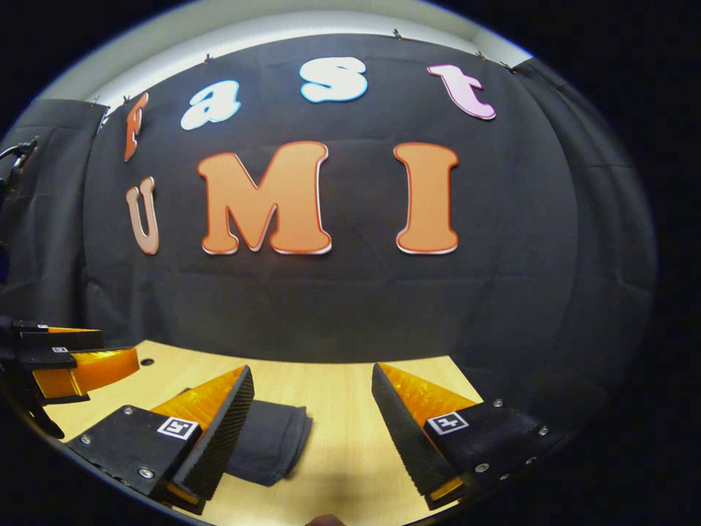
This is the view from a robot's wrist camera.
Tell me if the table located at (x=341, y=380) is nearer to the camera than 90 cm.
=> yes
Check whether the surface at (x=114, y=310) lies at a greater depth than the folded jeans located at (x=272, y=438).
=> yes
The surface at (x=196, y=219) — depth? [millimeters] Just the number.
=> 523
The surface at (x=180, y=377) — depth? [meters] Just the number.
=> 0.466
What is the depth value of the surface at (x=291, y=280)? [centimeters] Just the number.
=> 56.4
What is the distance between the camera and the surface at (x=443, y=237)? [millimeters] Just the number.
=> 526
